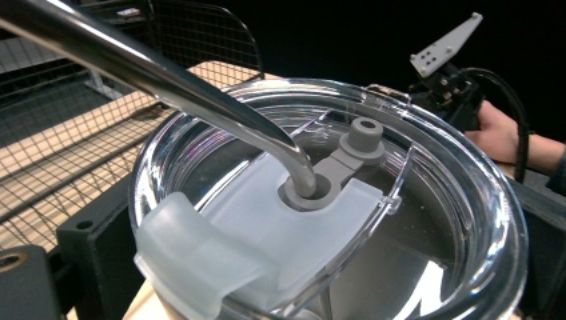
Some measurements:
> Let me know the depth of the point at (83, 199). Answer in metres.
Depth: 0.321 m.
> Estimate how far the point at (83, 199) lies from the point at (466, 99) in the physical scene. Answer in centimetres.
My estimate is 45.6 cm.
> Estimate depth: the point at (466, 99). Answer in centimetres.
Around 34.1 cm.
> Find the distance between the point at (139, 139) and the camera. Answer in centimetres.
Close to 40.7 cm.
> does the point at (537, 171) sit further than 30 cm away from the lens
Yep
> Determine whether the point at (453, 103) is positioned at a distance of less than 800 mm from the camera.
Yep
